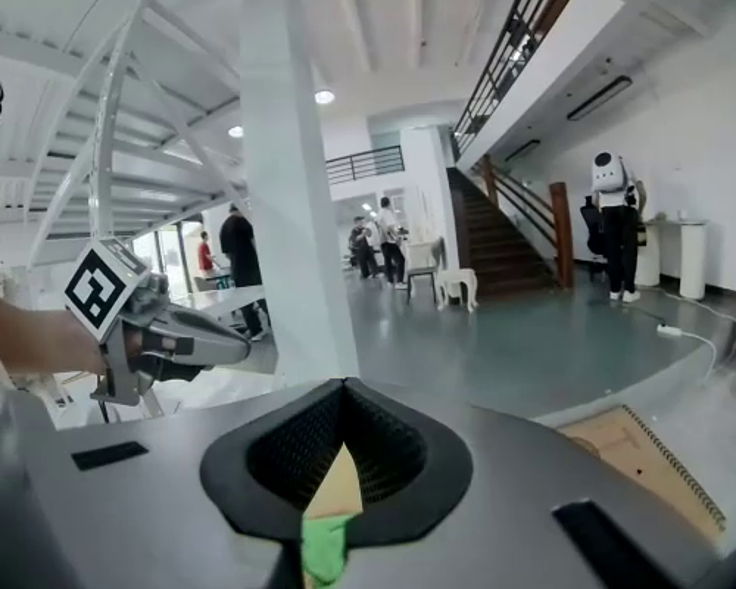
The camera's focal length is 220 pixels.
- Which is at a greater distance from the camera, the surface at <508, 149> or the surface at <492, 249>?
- The surface at <508, 149>.
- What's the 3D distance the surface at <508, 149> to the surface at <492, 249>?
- 2.44 m.
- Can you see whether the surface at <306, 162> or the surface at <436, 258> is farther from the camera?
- The surface at <436, 258>.
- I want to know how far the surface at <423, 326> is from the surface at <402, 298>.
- 1.01 m.
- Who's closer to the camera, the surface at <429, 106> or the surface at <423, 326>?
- The surface at <423, 326>.
